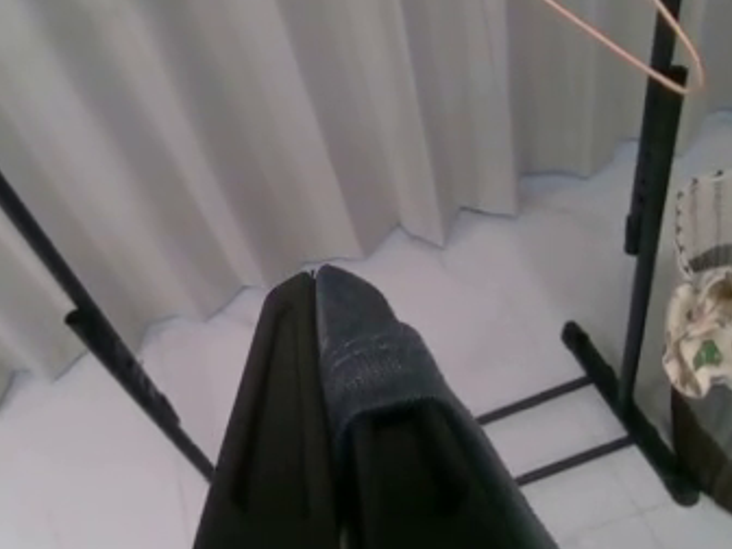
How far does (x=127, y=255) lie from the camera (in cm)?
156.3

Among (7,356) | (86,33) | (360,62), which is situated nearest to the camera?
(86,33)

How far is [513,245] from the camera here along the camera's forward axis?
66.42 inches

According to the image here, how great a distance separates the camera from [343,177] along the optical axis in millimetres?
1538

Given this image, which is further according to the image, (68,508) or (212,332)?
(212,332)

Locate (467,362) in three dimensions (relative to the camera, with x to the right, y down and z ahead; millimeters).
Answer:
(206, 187, 1506)

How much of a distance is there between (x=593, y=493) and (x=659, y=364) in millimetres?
281

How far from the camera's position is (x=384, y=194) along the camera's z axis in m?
1.670

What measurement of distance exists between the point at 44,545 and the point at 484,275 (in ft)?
3.723

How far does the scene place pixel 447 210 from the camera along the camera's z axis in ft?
5.510

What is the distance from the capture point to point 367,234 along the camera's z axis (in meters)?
1.698

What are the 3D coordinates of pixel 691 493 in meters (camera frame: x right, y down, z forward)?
(0.535, 0.368, 1.237)

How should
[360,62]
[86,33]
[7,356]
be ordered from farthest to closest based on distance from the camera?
[7,356], [360,62], [86,33]

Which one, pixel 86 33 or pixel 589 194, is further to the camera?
pixel 589 194

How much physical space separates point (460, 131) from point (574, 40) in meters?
0.273

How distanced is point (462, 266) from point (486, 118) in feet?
1.102

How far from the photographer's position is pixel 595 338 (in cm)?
148.7

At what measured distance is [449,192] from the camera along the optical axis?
1.663 metres

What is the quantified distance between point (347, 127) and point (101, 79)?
50.3 cm

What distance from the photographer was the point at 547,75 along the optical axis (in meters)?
1.557

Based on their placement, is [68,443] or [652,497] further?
[68,443]

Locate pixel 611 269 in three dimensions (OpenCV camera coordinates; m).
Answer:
(0.513, -0.007, 1.592)

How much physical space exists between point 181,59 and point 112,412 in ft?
2.713
